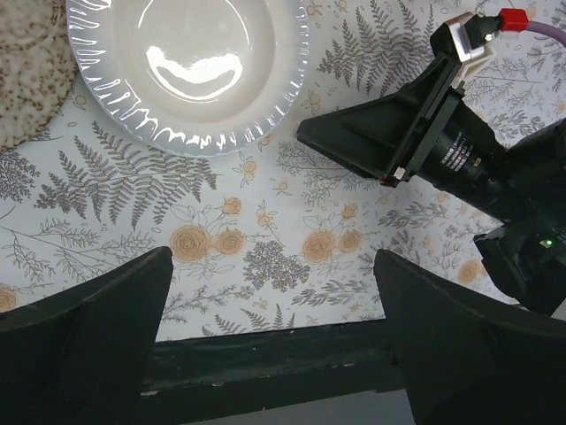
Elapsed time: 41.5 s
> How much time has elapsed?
The elapsed time is 41.5 seconds.
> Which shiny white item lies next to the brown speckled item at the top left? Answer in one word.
Plate
> How far ahead, along the approach direction, is the speckled oval plate at (26, 71) from the gripper fingers? I need it in millimeters. Just the number.
168
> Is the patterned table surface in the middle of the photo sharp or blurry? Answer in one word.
Sharp
> am i left of the speckled oval plate at (26, 71)
No.
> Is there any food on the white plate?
No, the white plate is empty.
